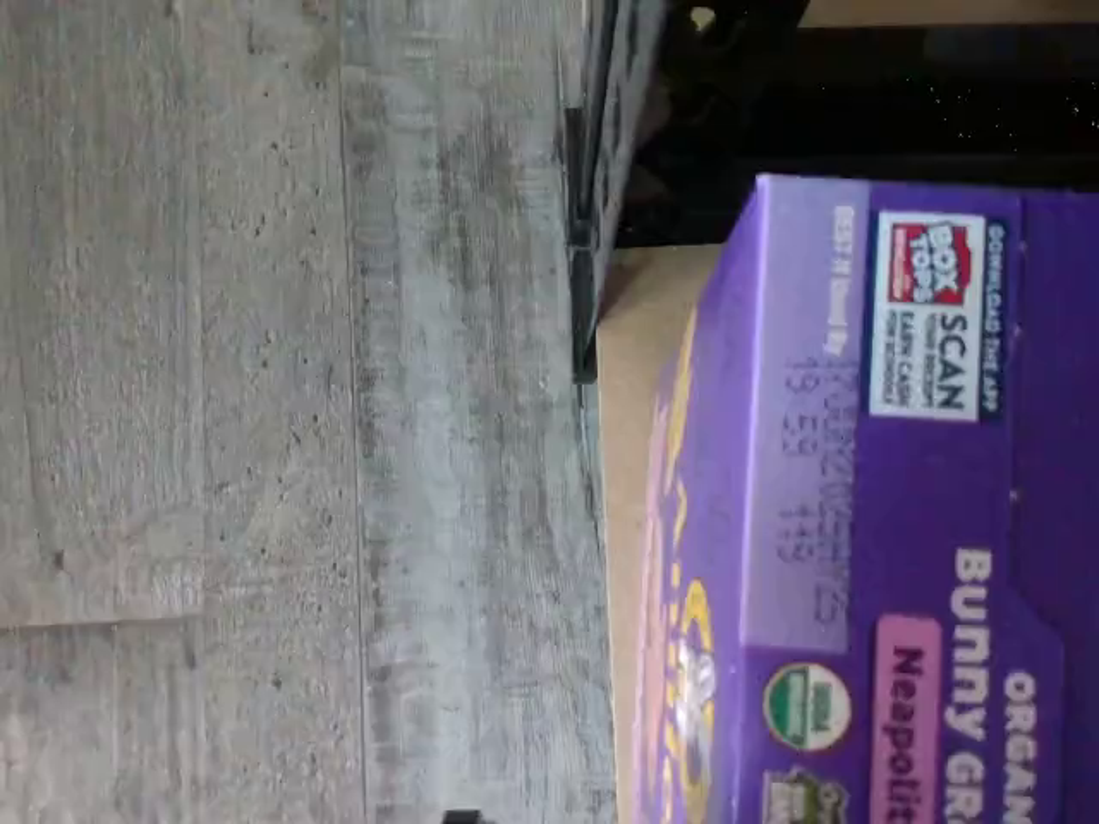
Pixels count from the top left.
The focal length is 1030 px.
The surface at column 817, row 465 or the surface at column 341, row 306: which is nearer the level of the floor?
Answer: surface at column 341, row 306
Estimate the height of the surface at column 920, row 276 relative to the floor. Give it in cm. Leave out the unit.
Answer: 27.6
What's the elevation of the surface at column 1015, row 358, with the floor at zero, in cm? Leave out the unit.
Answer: 27.6
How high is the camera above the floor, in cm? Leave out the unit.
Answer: 39.6
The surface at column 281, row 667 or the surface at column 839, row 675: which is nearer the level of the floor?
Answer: surface at column 281, row 667
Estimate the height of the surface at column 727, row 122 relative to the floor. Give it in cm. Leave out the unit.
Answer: 15.1
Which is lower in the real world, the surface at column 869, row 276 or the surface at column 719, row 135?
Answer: surface at column 719, row 135
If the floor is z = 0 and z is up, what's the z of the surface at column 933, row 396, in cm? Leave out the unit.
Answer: 27.6
